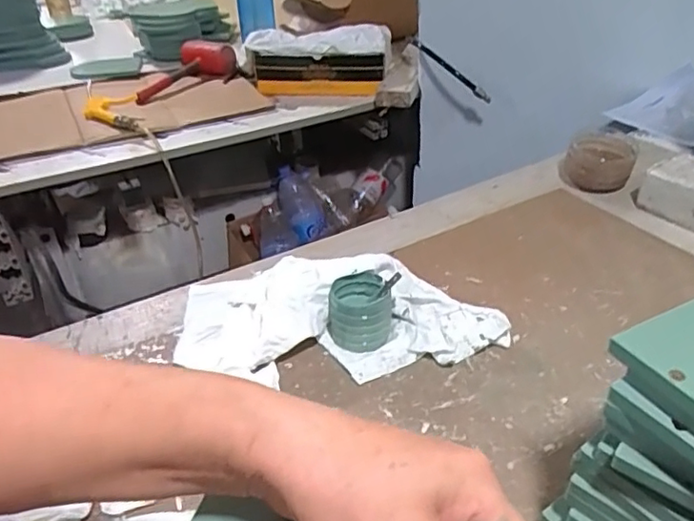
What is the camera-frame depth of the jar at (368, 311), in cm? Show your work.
Opposite edges: (364, 270), (364, 352)
Actual size across the view ≈ 8.8 cm
Size in the image = 352 − 270 = 82 px
Focal length ≈ 590 px
Distance = focal length × actual size ÷ size in the image = 590 × 8.8 ÷ 82 = 63.3 cm
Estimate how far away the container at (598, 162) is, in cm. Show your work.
Opposite edges: (561, 162), (635, 162)
Actual size across the view ≈ 11.8 cm
Size in the image = 635 − 561 = 74 px
Distance = focal length × actual size ÷ size in the image = 590 × 11.8 ÷ 74 = 94.1 cm
